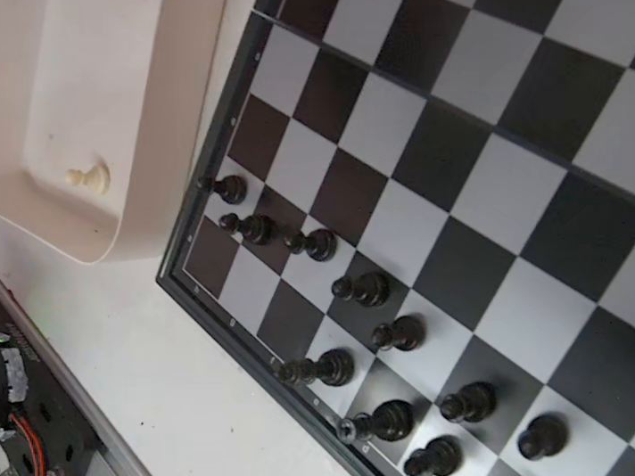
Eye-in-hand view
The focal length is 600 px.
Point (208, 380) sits 0.300 m from the camera.
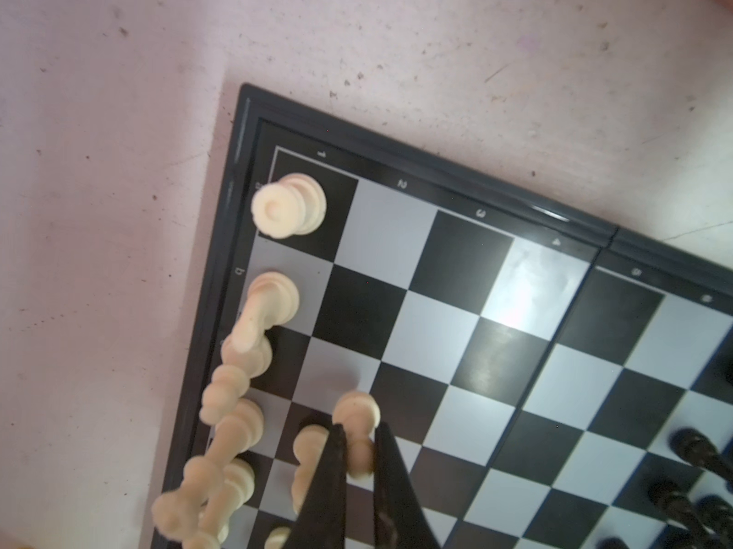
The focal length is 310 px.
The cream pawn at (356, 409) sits 0.098 m from the camera.
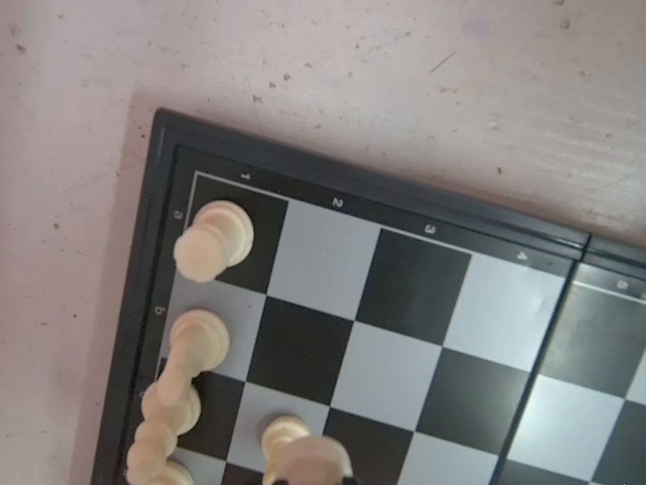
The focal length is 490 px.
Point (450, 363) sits 0.148 m from the camera.
